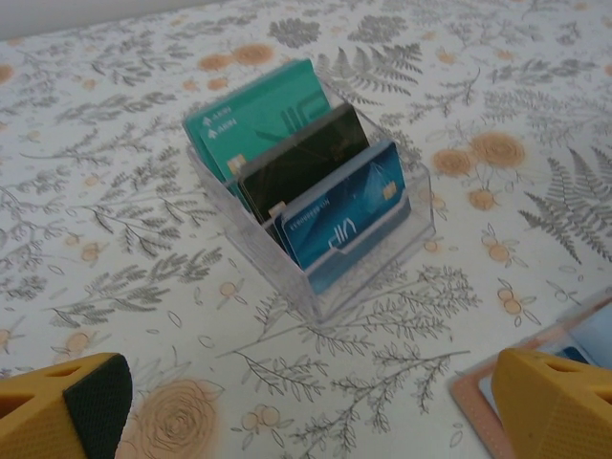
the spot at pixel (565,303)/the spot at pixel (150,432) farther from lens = spot at pixel (565,303)
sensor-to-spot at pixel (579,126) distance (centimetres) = 30.8
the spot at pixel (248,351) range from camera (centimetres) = 21.1
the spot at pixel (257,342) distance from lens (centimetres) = 21.3
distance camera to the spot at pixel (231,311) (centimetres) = 22.5
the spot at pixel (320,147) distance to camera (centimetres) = 22.0
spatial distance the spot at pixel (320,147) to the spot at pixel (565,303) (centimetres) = 17.1
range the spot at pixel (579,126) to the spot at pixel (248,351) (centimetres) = 31.7
